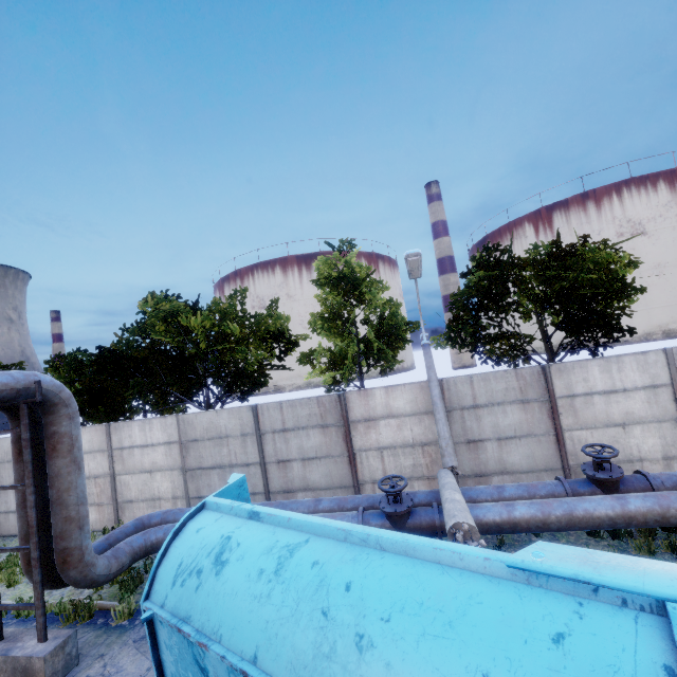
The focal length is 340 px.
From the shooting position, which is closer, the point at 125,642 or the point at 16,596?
the point at 125,642

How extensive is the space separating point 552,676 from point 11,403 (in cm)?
850

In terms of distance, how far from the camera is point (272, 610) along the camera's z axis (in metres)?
3.29

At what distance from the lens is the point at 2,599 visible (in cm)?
860

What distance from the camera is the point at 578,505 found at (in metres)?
6.54

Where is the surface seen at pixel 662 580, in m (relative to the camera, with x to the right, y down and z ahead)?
(2.20, 1.64, 2.30)

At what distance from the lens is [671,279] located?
201ft

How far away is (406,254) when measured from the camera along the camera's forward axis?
30.8 feet

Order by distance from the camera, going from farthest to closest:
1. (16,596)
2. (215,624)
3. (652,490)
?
(16,596) > (652,490) > (215,624)

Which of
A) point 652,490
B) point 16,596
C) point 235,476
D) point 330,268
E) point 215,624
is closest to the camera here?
point 215,624

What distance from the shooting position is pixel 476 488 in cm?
788

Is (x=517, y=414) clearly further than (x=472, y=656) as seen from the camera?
Yes

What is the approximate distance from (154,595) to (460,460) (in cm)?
799

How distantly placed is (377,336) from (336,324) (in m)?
2.17

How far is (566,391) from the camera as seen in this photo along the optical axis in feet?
30.3

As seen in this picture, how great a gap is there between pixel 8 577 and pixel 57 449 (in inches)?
254

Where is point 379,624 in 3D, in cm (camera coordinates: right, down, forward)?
(33, 232, 274)

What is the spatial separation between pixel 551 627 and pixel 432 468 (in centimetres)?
791

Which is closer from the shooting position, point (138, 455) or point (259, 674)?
point (259, 674)

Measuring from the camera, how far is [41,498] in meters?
6.87

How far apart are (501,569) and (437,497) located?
554cm

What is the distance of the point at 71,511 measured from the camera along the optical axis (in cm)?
661

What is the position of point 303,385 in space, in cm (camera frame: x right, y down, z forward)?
(-790, 1050, 7550)
